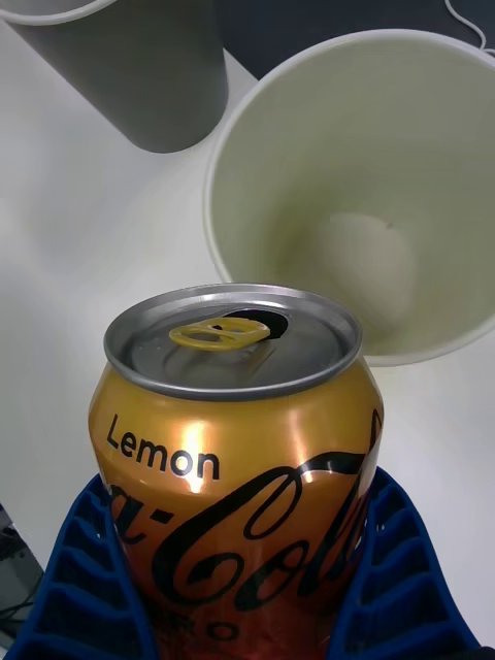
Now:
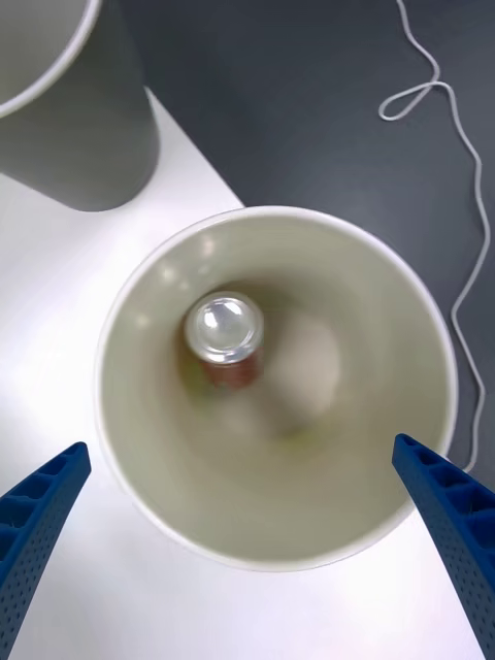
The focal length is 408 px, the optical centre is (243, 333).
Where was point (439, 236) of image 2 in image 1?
out of view
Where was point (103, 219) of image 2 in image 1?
[171, 165]
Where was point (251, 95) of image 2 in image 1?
[301, 42]
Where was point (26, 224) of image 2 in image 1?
[101, 178]
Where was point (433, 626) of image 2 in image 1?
out of view
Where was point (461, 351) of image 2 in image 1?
out of view
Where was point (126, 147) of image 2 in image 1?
[196, 74]
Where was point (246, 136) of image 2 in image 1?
hidden
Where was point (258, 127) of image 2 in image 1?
hidden
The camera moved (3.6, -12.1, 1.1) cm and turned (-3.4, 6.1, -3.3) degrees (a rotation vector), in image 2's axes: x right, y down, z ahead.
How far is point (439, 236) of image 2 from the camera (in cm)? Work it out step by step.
Match in image 1: out of view, so can't triangulate
Estimated depth ≈ 52.4 cm
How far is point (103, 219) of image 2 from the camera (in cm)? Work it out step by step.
Match in image 1: (171, 165)
Lens distortion: small
Without the rotation = (171, 165) rotated by (3.4, -6.1, 3.3) degrees = (134, 126)
Disparity in y = 126 - 219 = -93 px
Pixels from centre = 126 - 333 = -207 px
Depth = (focal length * move down - pixels from centre * move ahead) / disparity = (408 * (-12.1) - (-207) * 1.1) / (-93) = (-4936.8 - (-227.7)) / (-93) = -4709.1 / (-93) = 50.6 cm
